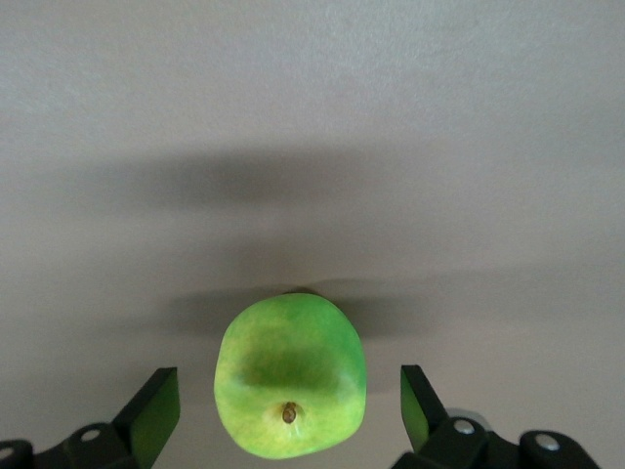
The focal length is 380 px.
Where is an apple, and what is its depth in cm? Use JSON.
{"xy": [291, 370], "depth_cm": 16.8}
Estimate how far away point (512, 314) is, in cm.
22.5
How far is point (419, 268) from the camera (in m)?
0.217
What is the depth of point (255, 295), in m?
0.226
